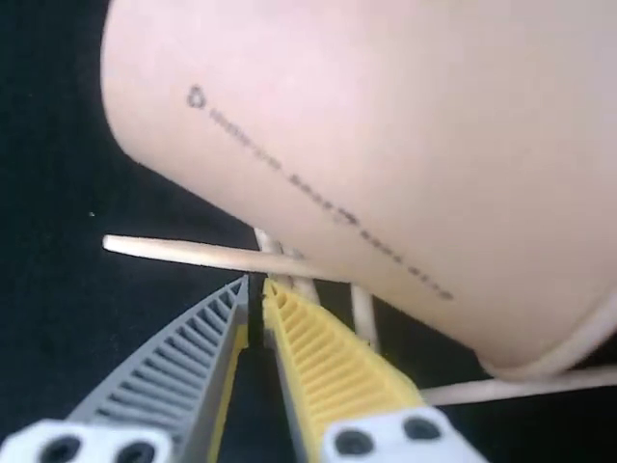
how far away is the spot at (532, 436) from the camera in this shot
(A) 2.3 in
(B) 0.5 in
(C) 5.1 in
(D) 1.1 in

(C)

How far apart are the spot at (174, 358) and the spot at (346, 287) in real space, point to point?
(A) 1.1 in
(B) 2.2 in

(B)

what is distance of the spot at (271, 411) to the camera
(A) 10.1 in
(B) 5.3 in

(B)

